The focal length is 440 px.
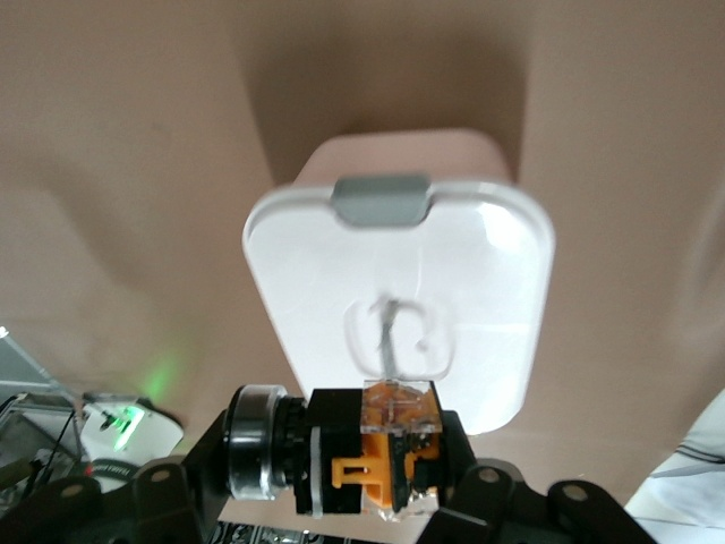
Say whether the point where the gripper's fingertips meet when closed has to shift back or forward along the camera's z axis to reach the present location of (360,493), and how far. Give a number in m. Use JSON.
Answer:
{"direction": "back", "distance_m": 0.039}

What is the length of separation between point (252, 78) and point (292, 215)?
178 millimetres

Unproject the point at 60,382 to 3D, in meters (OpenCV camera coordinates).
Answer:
(-0.634, 0.219, 0.903)

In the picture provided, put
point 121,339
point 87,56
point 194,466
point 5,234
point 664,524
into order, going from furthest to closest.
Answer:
1. point 664,524
2. point 121,339
3. point 5,234
4. point 87,56
5. point 194,466

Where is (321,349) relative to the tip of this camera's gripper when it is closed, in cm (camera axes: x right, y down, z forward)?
(-3.4, 0.9, 26.5)

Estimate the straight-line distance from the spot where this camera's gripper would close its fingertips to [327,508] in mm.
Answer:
40

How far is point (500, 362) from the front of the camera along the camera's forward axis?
0.40 meters

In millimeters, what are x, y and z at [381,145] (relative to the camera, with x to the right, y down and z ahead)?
(13, -118, 393)

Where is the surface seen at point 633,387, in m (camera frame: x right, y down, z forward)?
(0.392, 0.162, 0.638)

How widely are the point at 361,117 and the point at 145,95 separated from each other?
0.717ft

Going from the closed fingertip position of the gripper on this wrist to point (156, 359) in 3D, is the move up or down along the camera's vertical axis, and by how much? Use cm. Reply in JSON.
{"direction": "down", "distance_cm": 8.6}

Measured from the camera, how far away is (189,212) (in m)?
0.53

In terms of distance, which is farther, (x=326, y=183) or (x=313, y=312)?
(x=313, y=312)

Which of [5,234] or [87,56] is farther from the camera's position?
[5,234]

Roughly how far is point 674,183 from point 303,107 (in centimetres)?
36.4

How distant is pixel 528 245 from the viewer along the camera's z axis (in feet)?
0.99

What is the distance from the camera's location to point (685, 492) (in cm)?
83.1

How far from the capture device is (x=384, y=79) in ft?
1.28

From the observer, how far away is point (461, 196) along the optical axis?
0.29 meters

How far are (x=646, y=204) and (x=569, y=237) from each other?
0.254 ft

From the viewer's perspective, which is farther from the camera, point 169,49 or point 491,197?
point 169,49

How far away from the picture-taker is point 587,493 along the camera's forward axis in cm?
10.1

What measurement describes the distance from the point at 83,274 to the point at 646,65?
2.394ft

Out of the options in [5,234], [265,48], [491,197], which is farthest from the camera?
[5,234]

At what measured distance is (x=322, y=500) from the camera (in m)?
0.12

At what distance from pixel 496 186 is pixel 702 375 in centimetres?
52.7

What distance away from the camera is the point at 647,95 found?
36.9cm
